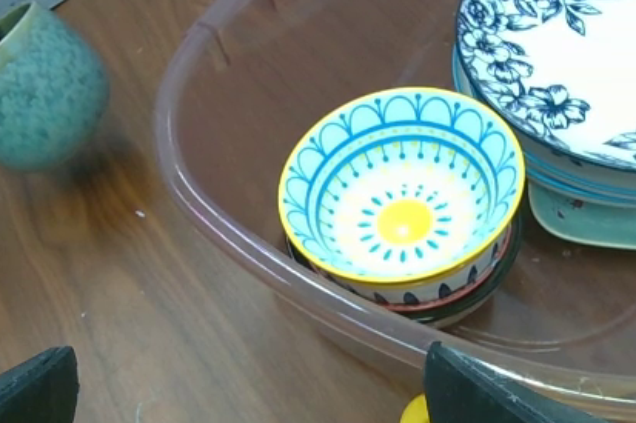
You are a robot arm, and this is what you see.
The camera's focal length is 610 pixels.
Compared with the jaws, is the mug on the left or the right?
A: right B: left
B
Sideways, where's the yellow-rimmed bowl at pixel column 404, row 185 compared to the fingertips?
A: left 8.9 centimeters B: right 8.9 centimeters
B
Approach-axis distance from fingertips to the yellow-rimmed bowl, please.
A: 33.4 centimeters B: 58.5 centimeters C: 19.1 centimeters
C
